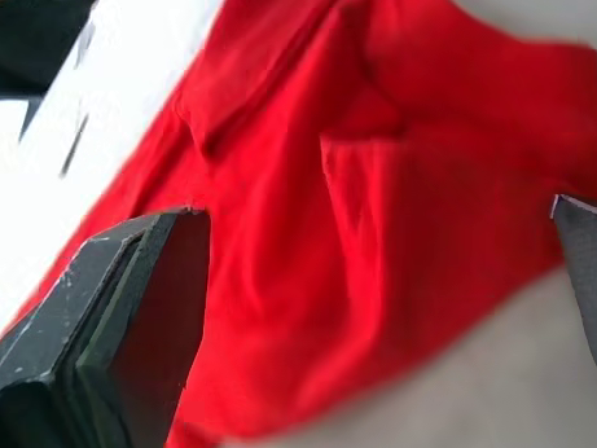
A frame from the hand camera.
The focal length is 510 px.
is the spot at 156,241 nearer to camera compared to the spot at 460,124
[A] No
[B] Yes
[B] Yes
is the spot at 374,214 nearer to camera compared to the spot at 123,189
[A] Yes
[B] No
[A] Yes
is the spot at 341,434 nearer to camera compared to the spot at 172,215
[A] Yes
[B] No
[B] No
At what distance from the camera does the spot at 470,442 appear?
[A] 6.3 cm
[B] 16.8 cm
[C] 27.6 cm
[D] 10.3 cm
[D] 10.3 cm
